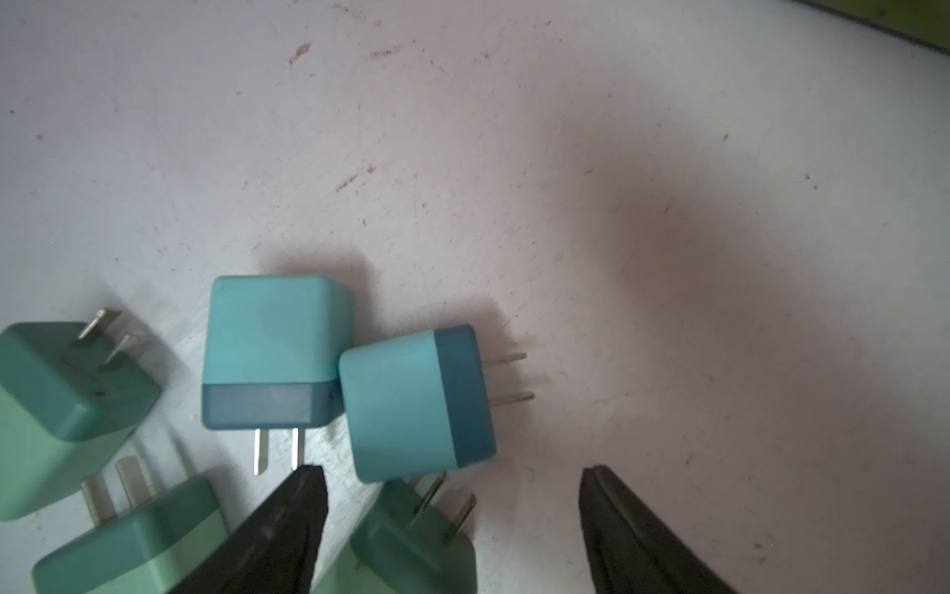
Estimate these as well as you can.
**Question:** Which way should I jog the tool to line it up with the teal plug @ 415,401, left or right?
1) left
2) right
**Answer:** 1) left

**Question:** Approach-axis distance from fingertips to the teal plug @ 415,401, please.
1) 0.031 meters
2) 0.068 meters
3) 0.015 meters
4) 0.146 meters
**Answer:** 3) 0.015 meters

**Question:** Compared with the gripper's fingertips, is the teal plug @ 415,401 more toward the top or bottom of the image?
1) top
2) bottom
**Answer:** 1) top

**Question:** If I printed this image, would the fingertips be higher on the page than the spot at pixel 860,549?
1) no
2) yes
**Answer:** 2) yes

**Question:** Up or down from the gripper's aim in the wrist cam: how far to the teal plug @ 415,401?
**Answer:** up by 0.016 meters

